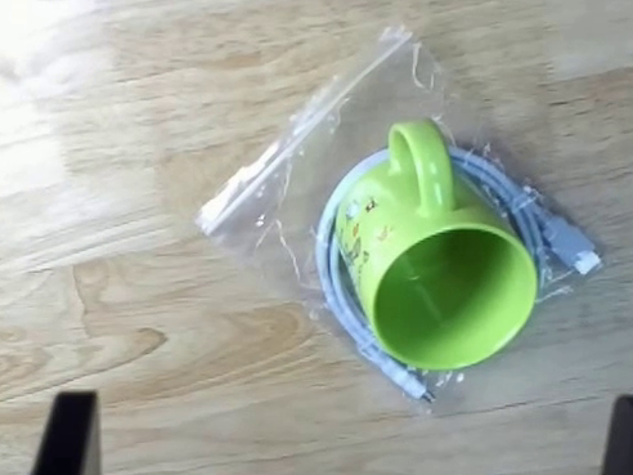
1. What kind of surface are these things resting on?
They are resting on a light brown surface with a wood grain.
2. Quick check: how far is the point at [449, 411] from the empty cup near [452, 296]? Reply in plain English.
The point at [449, 411] and the empty cup near [452, 296] are 104 millimetres apart.
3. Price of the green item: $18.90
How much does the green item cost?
$18.90
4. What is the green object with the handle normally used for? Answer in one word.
Drinking
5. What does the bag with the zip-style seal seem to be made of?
Clear plastic
